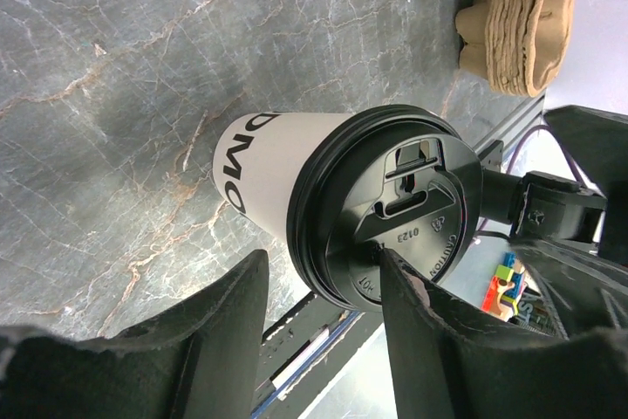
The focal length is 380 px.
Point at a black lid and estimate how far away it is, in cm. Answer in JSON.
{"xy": [387, 189], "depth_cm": 14.1}
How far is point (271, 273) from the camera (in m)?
0.278
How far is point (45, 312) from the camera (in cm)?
17.3
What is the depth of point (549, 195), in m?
0.415
